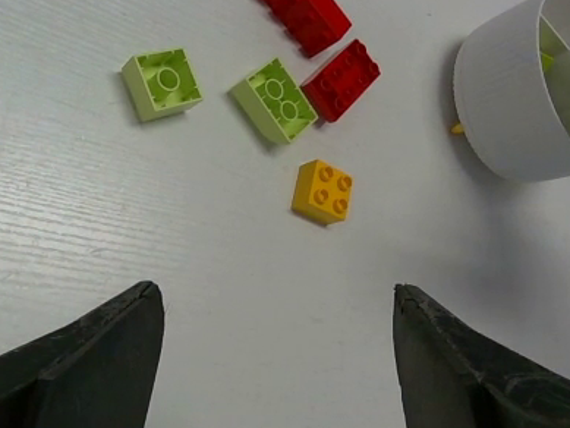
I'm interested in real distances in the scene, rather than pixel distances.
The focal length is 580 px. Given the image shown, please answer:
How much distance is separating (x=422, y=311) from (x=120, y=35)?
0.271 meters

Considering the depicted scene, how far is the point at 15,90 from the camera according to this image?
11.44 inches

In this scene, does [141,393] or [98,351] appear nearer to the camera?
[98,351]

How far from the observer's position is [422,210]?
451 mm

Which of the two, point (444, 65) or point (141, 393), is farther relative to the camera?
point (444, 65)

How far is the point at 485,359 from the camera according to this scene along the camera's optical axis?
0.091 m

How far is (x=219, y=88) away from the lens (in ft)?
1.184

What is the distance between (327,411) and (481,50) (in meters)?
0.299

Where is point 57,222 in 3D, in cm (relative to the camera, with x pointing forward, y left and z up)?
(29.1, 11.4, -0.4)

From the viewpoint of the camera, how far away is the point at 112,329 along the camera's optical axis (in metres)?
0.110

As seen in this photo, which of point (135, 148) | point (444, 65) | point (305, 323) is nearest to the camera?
point (135, 148)

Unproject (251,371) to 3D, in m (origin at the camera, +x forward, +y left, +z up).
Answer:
(0.339, 0.020, -0.094)

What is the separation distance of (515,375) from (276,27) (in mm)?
349

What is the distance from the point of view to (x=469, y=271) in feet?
1.546

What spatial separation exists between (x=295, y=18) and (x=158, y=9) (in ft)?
0.305

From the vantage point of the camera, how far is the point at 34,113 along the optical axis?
0.294m

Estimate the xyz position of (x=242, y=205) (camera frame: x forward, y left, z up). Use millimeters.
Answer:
(356, 26, 5)

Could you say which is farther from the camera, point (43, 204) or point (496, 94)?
point (496, 94)

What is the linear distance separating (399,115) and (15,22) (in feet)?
0.909

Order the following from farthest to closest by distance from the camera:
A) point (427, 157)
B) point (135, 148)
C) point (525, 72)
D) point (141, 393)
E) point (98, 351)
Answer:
point (427, 157) > point (525, 72) > point (135, 148) > point (141, 393) > point (98, 351)

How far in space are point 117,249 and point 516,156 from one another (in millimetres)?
315

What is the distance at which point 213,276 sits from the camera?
0.336 m

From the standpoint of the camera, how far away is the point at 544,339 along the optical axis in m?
0.518
